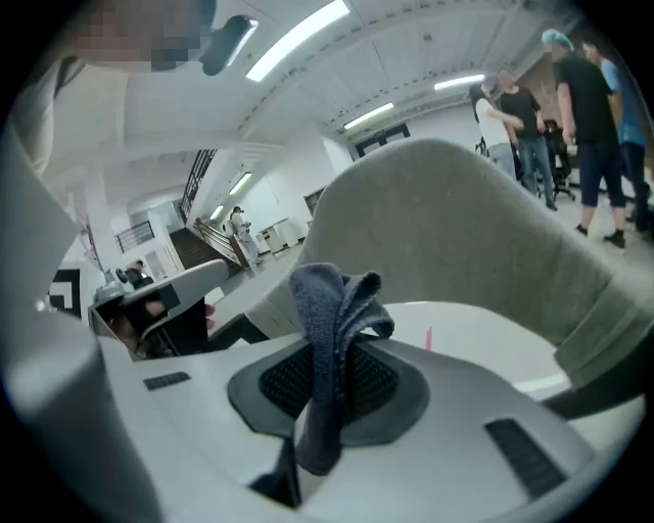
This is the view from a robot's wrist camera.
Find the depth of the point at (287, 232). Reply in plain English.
The point at (287, 232) lies at roughly 3.91 metres from the camera.
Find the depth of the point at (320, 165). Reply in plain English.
The point at (320, 165) lies at roughly 3.13 metres from the camera.
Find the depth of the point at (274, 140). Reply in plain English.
The point at (274, 140) lies at roughly 2.94 metres from the camera.
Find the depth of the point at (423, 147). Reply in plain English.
The point at (423, 147) lies at roughly 0.16 metres from the camera.
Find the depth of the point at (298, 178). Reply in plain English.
The point at (298, 178) lies at roughly 3.48 metres from the camera.
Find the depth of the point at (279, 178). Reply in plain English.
The point at (279, 178) lies at roughly 3.72 metres from the camera.
